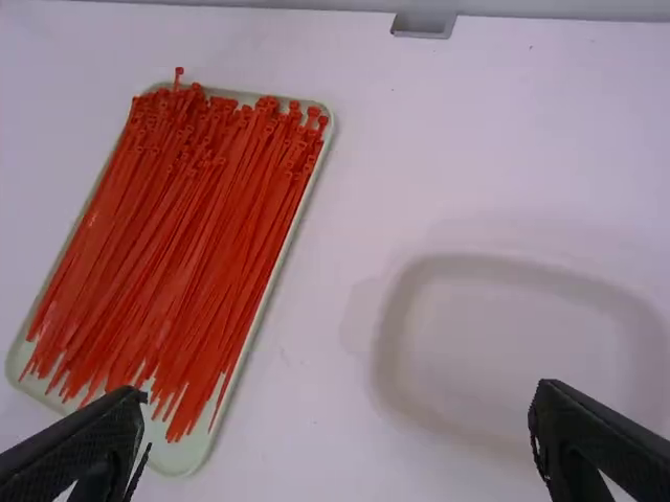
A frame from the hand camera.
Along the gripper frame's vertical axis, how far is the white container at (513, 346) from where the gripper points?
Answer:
The up/down move of the end effector in its own frame that lines it up with the white container at (513, 346) is 12.3 centimeters down.
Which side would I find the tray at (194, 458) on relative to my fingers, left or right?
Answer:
It's left for the tray at (194, 458).
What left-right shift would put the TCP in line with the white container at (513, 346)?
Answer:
Roughly 13.2 centimeters to the right for the white container at (513, 346).
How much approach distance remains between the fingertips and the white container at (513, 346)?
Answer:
About 17.7 centimeters, forward only.
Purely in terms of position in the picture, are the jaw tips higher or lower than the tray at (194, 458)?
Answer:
In the picture, the jaw tips appear higher than the tray at (194, 458).
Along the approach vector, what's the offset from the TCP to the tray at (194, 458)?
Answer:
16.7 centimeters from the fingertips.
